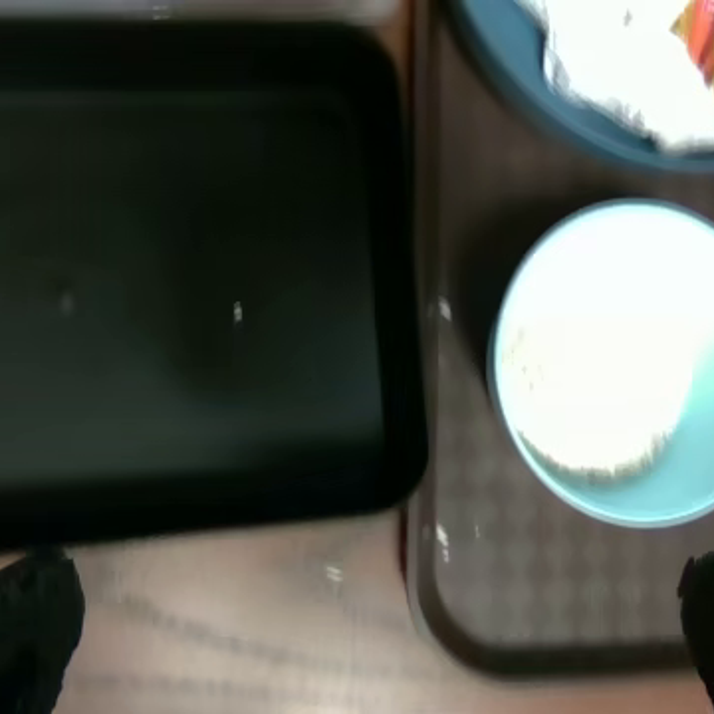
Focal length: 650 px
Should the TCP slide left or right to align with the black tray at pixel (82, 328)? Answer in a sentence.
Relative to the gripper, the black tray at pixel (82, 328) is on the left.
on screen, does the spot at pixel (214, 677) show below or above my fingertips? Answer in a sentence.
In the camera image, the spot at pixel (214, 677) is below the fingertips.
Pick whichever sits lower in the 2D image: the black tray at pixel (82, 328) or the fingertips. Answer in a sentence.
The fingertips are lower in the 2D image.
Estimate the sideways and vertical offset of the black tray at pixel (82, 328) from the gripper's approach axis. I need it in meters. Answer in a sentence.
To center the black tray at pixel (82, 328) on the tool axis, the gripper moves 0.117 m left and 0.029 m down.
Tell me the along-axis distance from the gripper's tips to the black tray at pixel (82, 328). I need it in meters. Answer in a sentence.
Measured along the approach axis, the fingertips are short of the black tray at pixel (82, 328) by 0.162 m.
